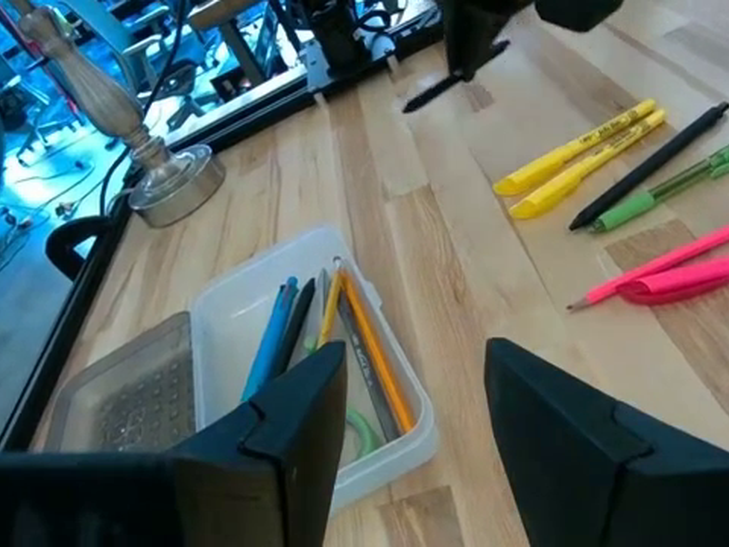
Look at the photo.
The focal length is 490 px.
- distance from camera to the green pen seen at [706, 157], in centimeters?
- 31.9 centimeters
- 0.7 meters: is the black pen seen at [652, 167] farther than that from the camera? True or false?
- False
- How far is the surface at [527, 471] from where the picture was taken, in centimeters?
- 8.3 centimeters
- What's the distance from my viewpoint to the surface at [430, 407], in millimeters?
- 243 millimeters
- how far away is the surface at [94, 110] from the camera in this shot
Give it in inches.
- 22.1 inches
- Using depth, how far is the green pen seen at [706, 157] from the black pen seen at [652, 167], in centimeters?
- 3.4 centimeters
